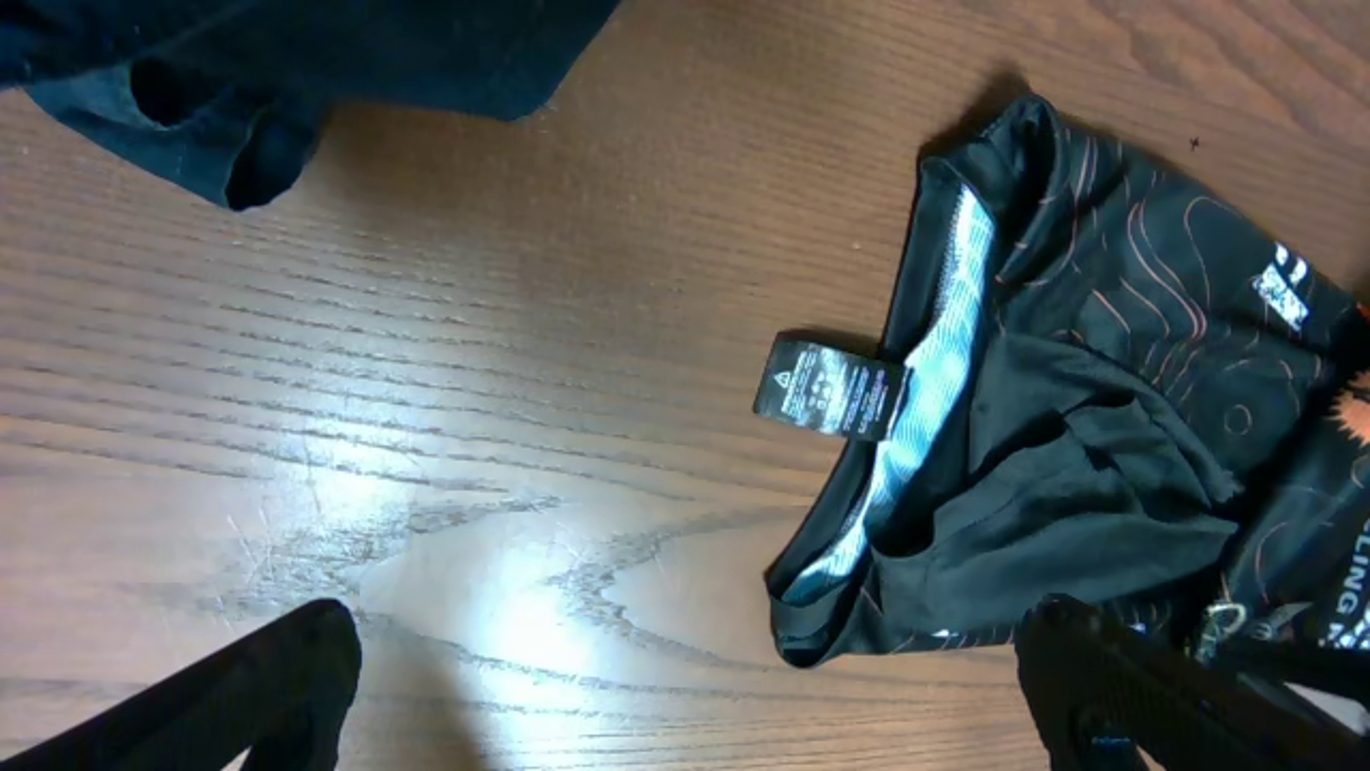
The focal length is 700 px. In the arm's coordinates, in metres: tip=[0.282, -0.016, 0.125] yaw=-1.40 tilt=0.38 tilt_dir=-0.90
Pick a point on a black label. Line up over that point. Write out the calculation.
Black label: pixel (827, 386)
Where the gripper would land: (545, 378)
Offset right in the image ≈ 0.097 m
Offset up in the image ≈ -0.008 m
Image right, in the arm's axes = (cos(yaw), sin(yaw)) = (cos(-1.40), sin(-1.40)) = (0.170, -0.985)
Image up, in the arm's axes = (-sin(yaw), cos(yaw)) = (0.985, 0.170)
Move = offset right · image right + offset up · image up = 0.097 · (0.170, -0.985) + (-0.008) · (0.985, 0.170) = (0.009, -0.097) m
Target = tip + move = (0.282, -0.016) + (0.009, -0.097) = (0.291, -0.113) m
Length of the move = √(0.009² + (-0.097)²) = 0.097 m
Lined up before moving (within 0.02 m)? 0.097 ≥ 0.02, so no
